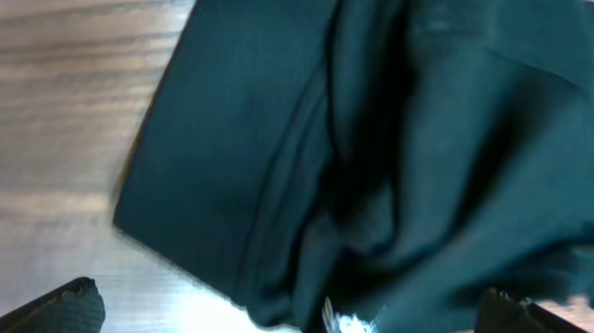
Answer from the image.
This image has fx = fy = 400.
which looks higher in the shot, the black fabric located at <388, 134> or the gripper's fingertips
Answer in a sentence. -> In the shot, the black fabric located at <388, 134> appears higher than the gripper's fingertips.
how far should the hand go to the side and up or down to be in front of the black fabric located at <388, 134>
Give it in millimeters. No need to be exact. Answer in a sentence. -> The offset is 38 mm right and 15 mm up.
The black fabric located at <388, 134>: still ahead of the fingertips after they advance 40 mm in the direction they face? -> Yes.
